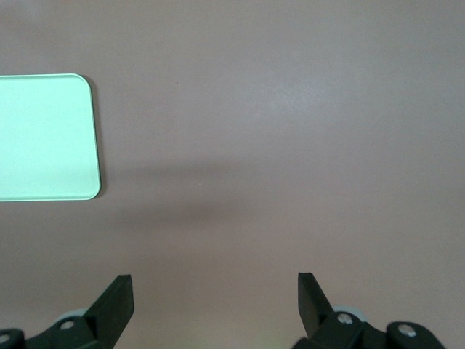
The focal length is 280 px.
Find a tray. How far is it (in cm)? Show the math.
Position in the image: (49, 159)
Edge pixels: (47, 74), (50, 200)
Size in the image = √((50 − 47)² + (200 − 74)²) = 126 px
Actual size ≈ 26.9 cm
Distance = focal length × actual size / size in the image = 280 × 26.9 / 126 = 59.8 cm
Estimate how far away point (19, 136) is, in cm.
59.9
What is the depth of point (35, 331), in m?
0.68
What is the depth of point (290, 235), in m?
0.62
